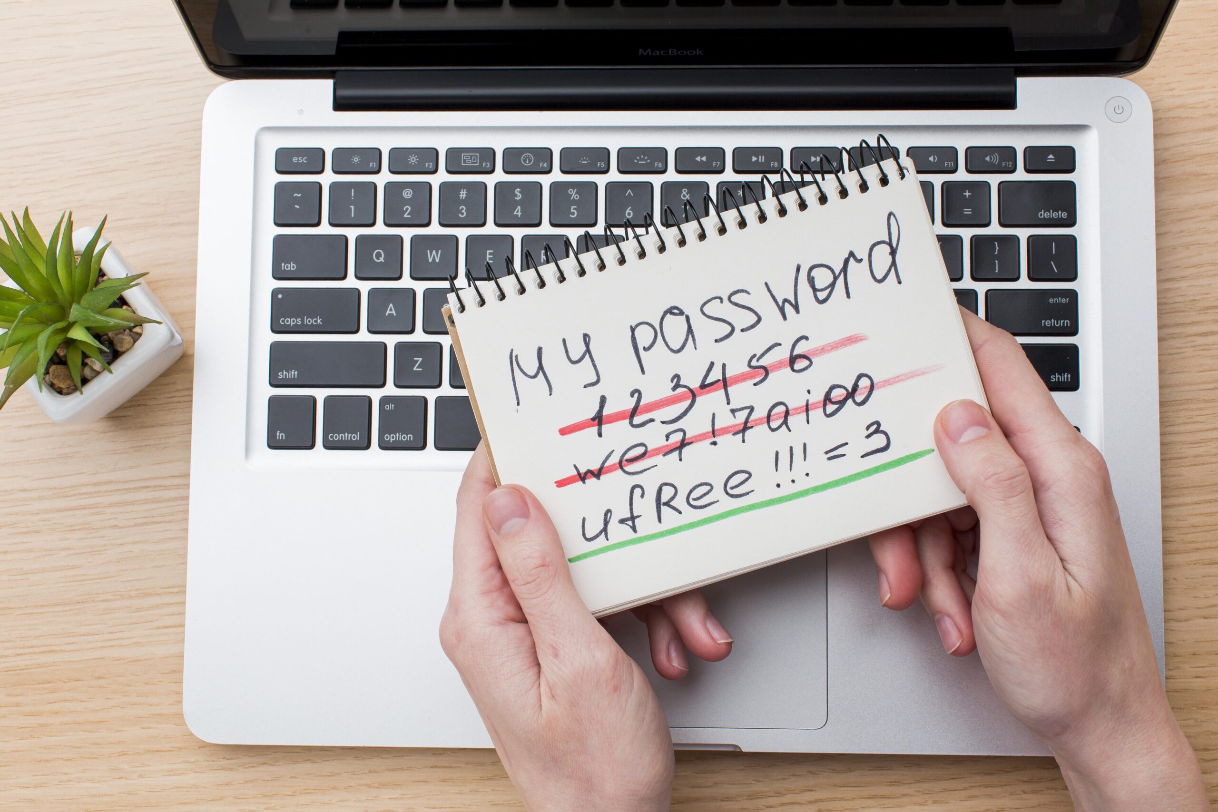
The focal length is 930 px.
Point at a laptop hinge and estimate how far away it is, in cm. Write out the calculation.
Location: (675, 92)
Edges: (334, 92), (1011, 86)
Size in pixels = √((1011 - 334)² + (92 - 86)²) = 677 px
Actual size ≈ 23.5 cm
Distance = focal length × actual size / size in pixels = 930 × 23.5 / 677 = 32.3 cm
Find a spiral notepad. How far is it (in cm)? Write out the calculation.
Location: (722, 381)
Edges: (488, 451), (956, 312)
Size in pixels = √((956 - 488)² + (451 - 312)²) = 488 px
Actual size ≈ 13.9 cm
Distance = focal length × actual size / size in pixels = 930 × 13.9 / 488 = 26.5 cm
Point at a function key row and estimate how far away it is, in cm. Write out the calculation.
Location: (683, 158)
Edges: (275, 164), (1073, 158)
Size in pixels = √((1073 - 275)² + (164 - 158)²) = 798 px
Actual size ≈ 27.5 cm
Distance = focal length × actual size / size in pixels = 930 × 27.5 / 798 = 32.0 cm
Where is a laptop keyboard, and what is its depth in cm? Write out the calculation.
Location: (554, 201)
Edges: (256, 292), (1078, 195)
Size in pixels = √((1078 - 256)² + (292 - 195)²) = 828 px
Actual size ≈ 28.3 cm
Distance = focal length × actual size / size in pixels = 930 × 28.3 / 828 = 31.8 cm
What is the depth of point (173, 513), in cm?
33.8
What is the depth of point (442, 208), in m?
0.320
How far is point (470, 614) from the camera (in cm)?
27.3
